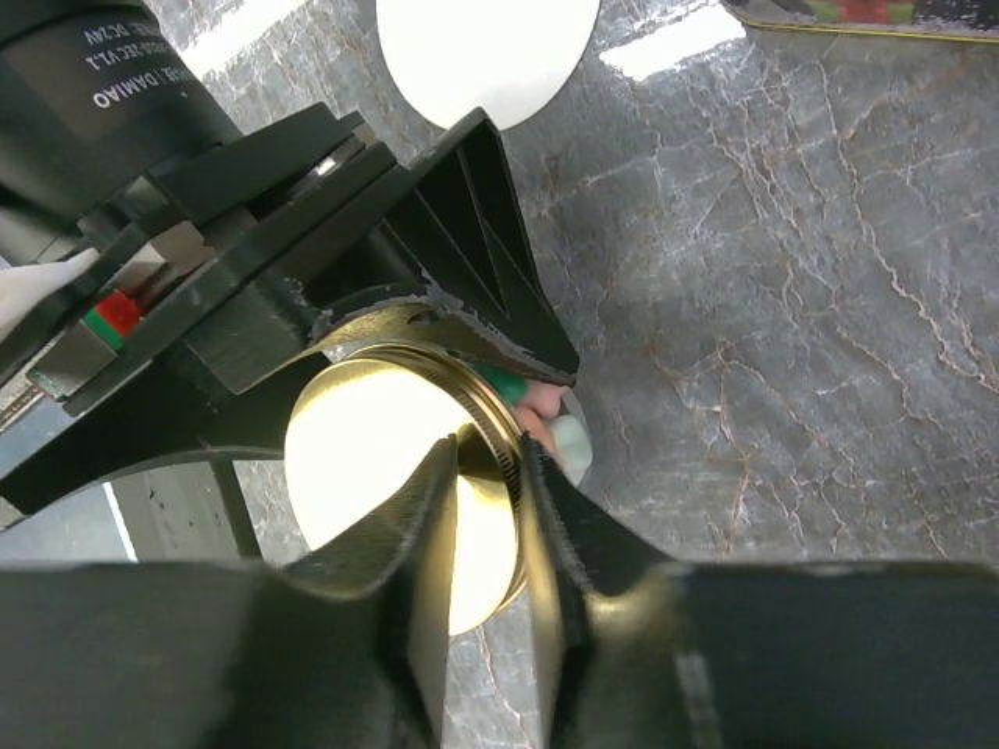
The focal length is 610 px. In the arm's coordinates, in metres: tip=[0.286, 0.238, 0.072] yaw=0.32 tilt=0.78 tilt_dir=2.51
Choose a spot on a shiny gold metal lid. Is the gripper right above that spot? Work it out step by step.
Shiny gold metal lid: at (369, 417)
Where the gripper would land: (488, 461)
Error right in the image ≈ -0.035 m
Error up in the image ≈ 0.005 m
Image right, in the arm's axes = (cos(yaw), sin(yaw)) = (cos(0.32), sin(0.32)) = (0.949, 0.315)
Image up, in the arm's axes = (-sin(yaw), cos(yaw)) = (-0.315, 0.949)
Move = error right · image right + error up · image up = -0.035 · (0.949, 0.315) + 0.005 · (-0.315, 0.949) = (-0.035, -0.006) m
New position = tip + move = (0.286, 0.238) + (-0.035, -0.006) = (0.251, 0.232) m
Length of the move = √((-0.035)² + (-0.006)²) = 0.036 m
Lined up (within 0.02 m)? 0.036 ≥ 0.02, so no
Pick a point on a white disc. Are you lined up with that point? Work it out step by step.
White disc: at (459, 55)
Where the gripper would land: (488, 461)
Error right in the image ≈ -0.045 m
Error up in the image ≈ 0.108 m
Image right, in the arm's axes = (cos(yaw), sin(yaw)) = (cos(0.32), sin(0.32)) = (0.949, 0.315)
Image up, in the arm's axes = (-sin(yaw), cos(yaw)) = (-0.315, 0.949)
Move = error right · image right + error up · image up = -0.045 · (0.949, 0.315) + 0.108 · (-0.315, 0.949) = (-0.077, 0.088) m
New position = tip + move = (0.286, 0.238) + (-0.077, 0.088) = (0.209, 0.326) m
Length of the move = √((-0.077)² + 0.088²) = 0.117 m
Lined up (within 0.02 m)? 0.117 ≥ 0.02, so no
